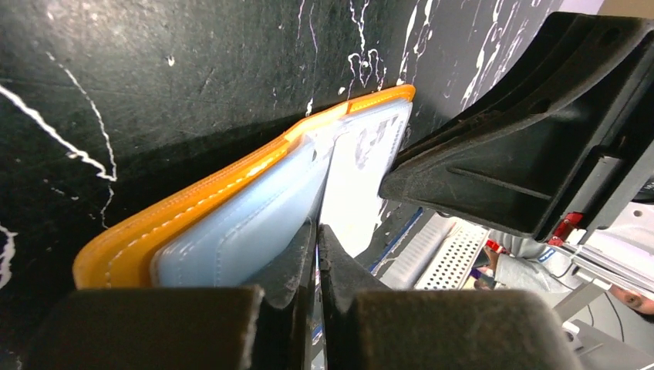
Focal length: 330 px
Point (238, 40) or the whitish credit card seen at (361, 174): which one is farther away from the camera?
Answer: the whitish credit card seen at (361, 174)
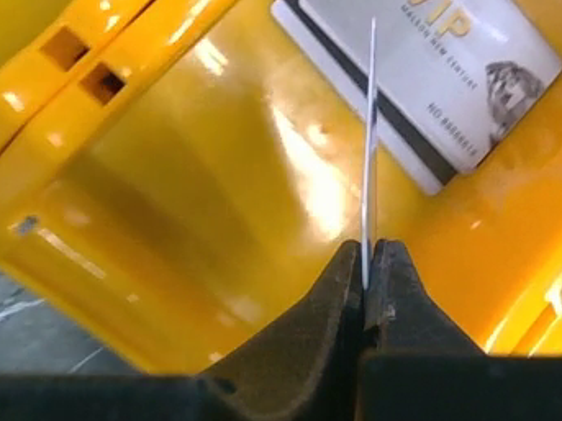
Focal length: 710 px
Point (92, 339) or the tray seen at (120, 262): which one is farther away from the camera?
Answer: point (92, 339)
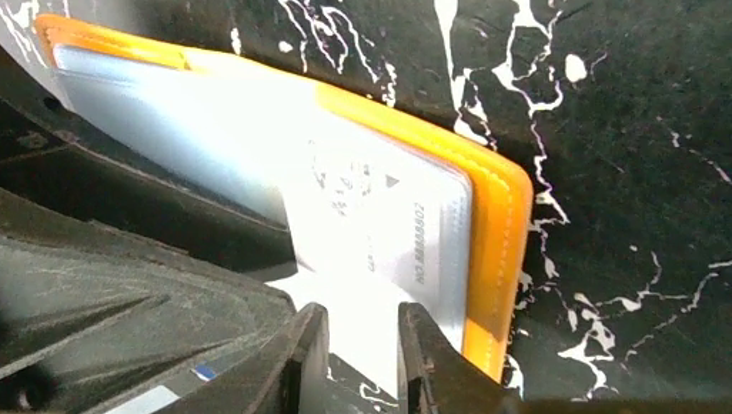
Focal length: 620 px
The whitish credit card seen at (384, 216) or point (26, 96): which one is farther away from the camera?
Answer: point (26, 96)
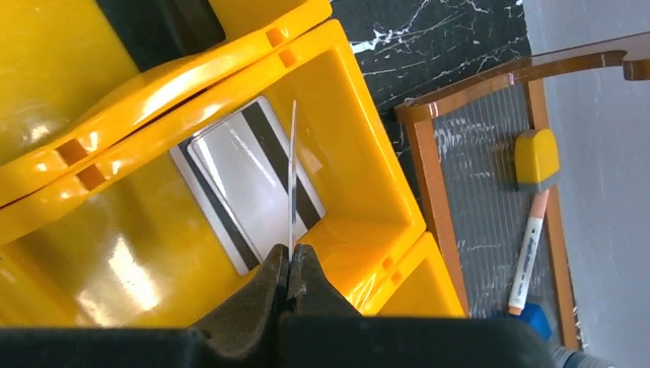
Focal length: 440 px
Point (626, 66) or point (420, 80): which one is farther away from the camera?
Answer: point (420, 80)
